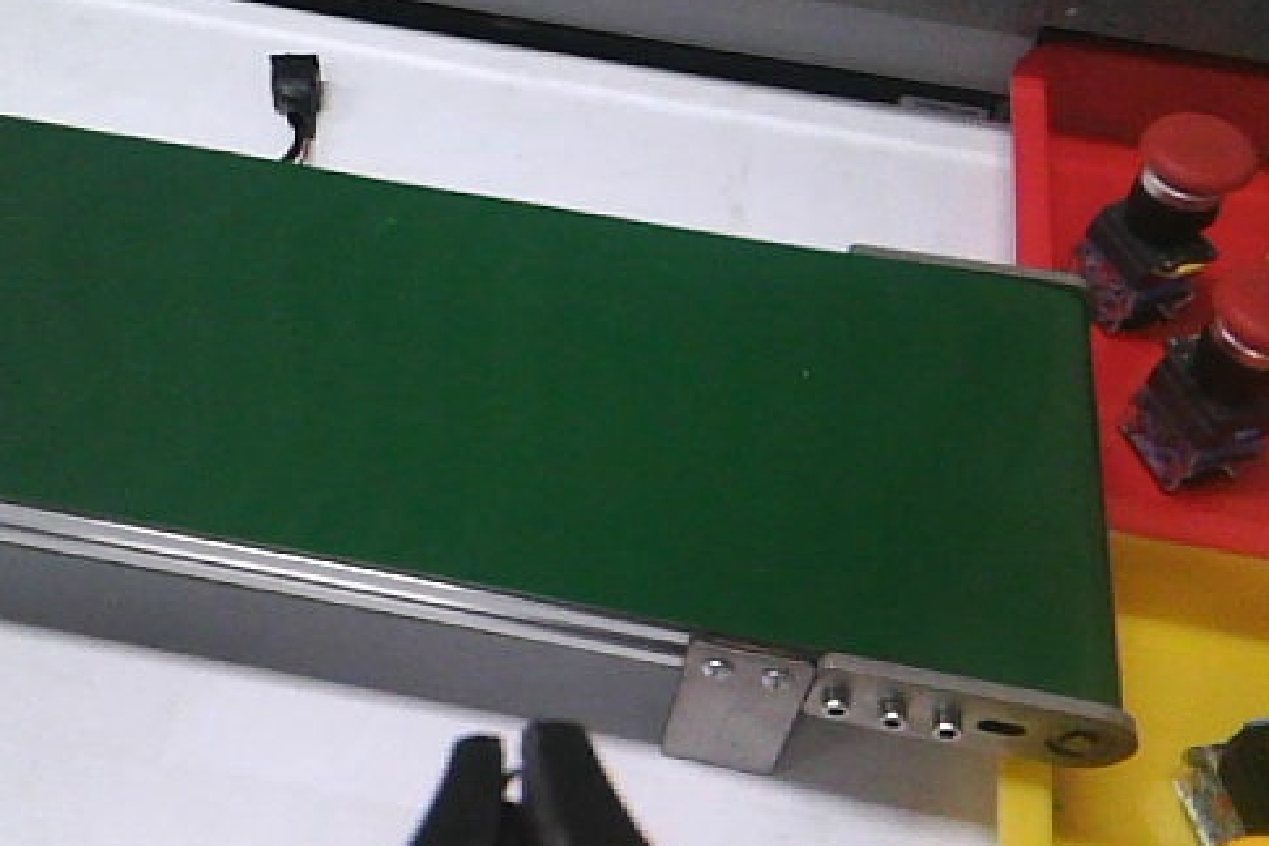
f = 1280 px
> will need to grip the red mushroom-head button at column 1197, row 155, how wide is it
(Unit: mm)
Approximately 36 mm.
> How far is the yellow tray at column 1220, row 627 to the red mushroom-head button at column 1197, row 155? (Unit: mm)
Approximately 157 mm.
